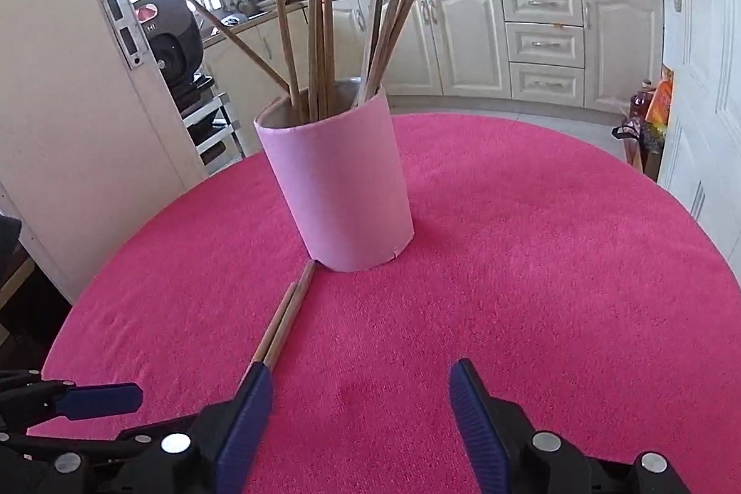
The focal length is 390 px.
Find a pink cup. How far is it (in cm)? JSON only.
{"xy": [340, 176], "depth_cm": 21.0}
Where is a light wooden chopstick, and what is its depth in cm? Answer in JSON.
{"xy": [281, 337], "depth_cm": 22.6}
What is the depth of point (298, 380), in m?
0.207
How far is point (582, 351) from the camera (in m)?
0.176
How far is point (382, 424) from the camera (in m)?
0.177
